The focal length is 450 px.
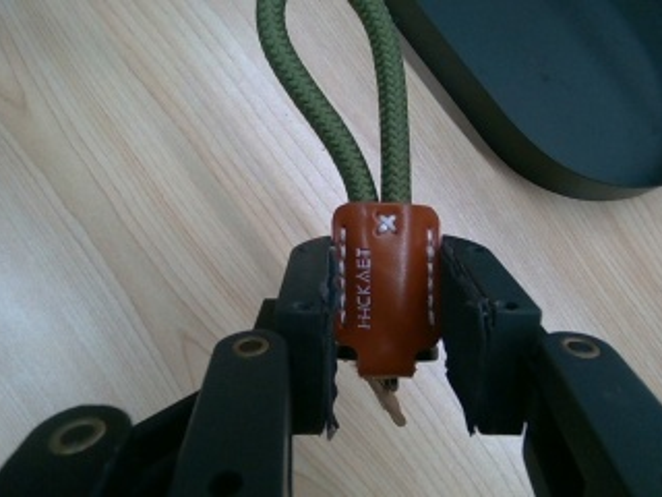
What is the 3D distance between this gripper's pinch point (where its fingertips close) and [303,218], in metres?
0.12

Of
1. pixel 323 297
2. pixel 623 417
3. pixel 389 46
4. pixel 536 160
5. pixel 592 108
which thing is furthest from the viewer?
pixel 592 108

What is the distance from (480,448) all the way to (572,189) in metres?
0.14

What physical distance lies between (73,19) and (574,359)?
27.9cm

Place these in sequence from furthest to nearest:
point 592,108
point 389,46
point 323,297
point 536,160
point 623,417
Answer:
point 592,108 > point 536,160 > point 389,46 > point 323,297 > point 623,417

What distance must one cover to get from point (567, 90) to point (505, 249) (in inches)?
3.84

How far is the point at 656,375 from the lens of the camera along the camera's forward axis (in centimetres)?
22.2

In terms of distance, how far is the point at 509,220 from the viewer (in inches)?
9.09

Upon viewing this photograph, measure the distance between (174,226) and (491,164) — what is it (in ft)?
0.55

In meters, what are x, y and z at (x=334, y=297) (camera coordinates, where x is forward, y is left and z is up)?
(0.091, -0.001, -0.010)

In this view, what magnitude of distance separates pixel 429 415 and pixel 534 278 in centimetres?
8.8

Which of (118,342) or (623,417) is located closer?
(623,417)

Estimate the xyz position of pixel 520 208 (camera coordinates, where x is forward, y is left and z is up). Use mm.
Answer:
(232, -100, 21)

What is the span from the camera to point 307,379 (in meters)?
0.08

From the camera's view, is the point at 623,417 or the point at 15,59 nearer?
the point at 623,417

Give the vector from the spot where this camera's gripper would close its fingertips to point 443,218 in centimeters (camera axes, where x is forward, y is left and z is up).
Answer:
(11.8, -4.5, 2.4)

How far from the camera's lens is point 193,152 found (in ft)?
0.76

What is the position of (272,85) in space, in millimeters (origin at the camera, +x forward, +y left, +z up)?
(237, 31, 85)

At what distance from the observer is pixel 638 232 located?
0.23 m

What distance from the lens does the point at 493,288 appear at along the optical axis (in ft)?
0.26

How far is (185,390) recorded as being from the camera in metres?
0.21

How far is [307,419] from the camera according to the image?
79 mm

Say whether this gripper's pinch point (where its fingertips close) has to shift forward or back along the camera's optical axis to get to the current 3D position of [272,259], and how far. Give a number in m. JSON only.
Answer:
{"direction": "forward", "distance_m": 0.112}

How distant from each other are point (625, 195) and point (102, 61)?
27.9 centimetres

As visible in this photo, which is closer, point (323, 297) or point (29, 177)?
point (323, 297)

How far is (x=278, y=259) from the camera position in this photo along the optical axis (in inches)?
8.83

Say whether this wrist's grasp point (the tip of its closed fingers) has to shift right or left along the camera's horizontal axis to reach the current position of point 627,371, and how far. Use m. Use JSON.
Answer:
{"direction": "right", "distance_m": 0.030}
